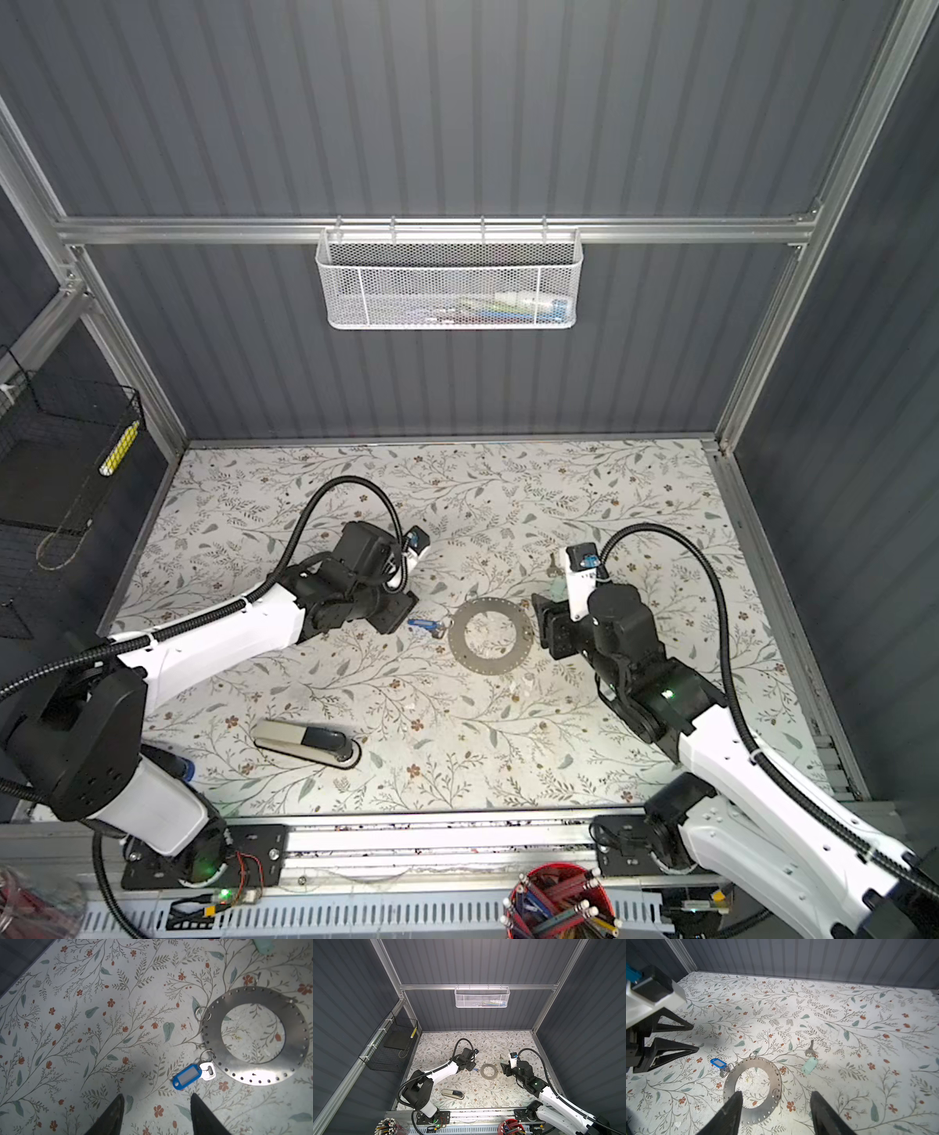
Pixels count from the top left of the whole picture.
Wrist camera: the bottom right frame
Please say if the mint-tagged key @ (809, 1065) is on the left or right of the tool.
Right.
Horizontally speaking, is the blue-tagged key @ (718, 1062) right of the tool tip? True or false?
False.
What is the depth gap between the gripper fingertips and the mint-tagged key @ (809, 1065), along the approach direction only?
14.9 centimetres.
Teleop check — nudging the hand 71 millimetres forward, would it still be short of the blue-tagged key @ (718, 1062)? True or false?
True.
